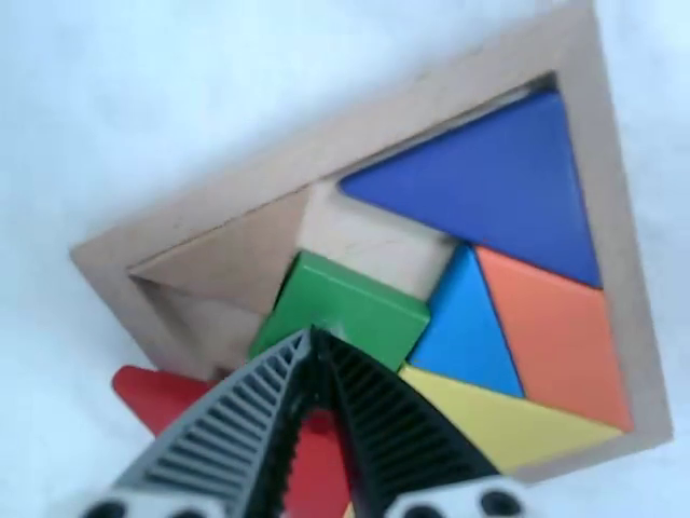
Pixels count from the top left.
I'm trying to tell which is farther from the camera, point [141, 386] or point [85, 38]. Tell me briefly. -> point [141, 386]
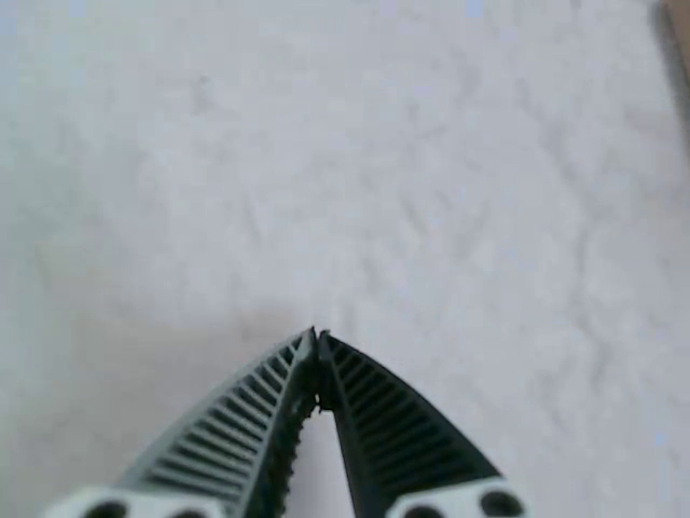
I'm trying to tell which is farther from the camera, point [65, 329] or point [466, 471]. Tell me briefly. -> point [65, 329]
